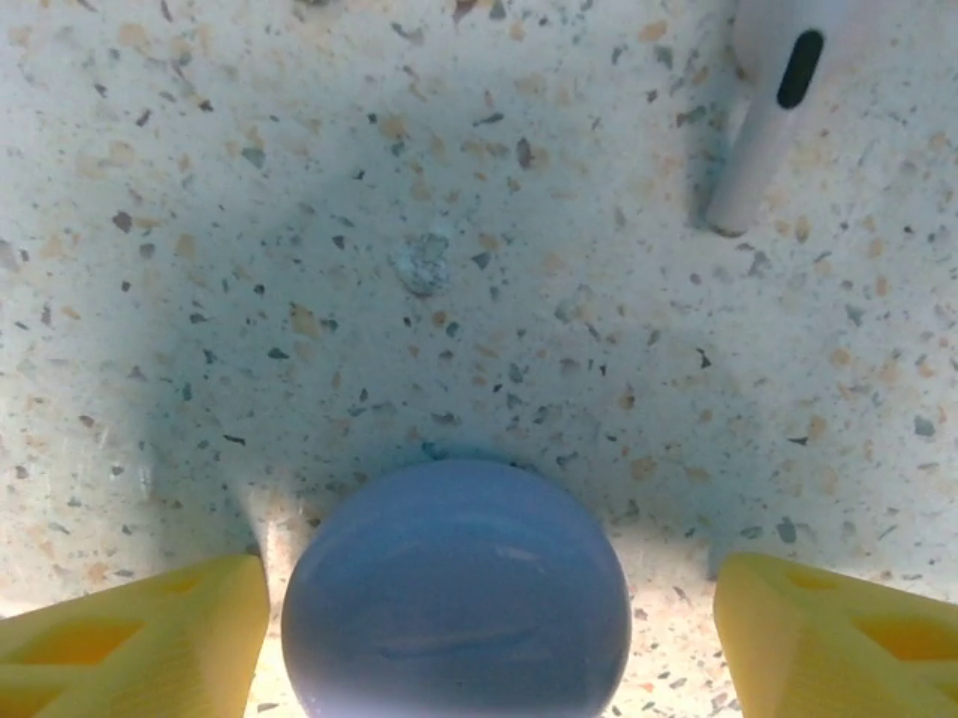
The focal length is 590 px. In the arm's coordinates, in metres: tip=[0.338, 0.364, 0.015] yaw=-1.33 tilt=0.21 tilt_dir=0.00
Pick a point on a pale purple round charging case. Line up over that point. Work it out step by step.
Pale purple round charging case: pixel (460, 591)
Spot straight below the gripper: (489, 582)
Gap right in the image ≈ -0.004 m
Gap up in the image ≈ 0.011 m
Image right, in the arm's axes = (cos(yaw), sin(yaw)) = (cos(-1.33), sin(-1.33)) = (0.238, -0.971)
Image up, in the arm's axes = (-sin(yaw), cos(yaw)) = (0.971, 0.238)
Move = gap right × image right + gap up × image up = -0.004 × (0.238, -0.971) + 0.011 × (0.971, 0.238) = (0.010, 0.007) m
New position = tip + move = (0.338, 0.364) + (0.010, 0.007) = (0.348, 0.371) m
Length of the move = √(0.010² + 0.007²) = 0.012 m
Lined up to begin with (within 0.02 m)? 0.012 < 0.02, so yes
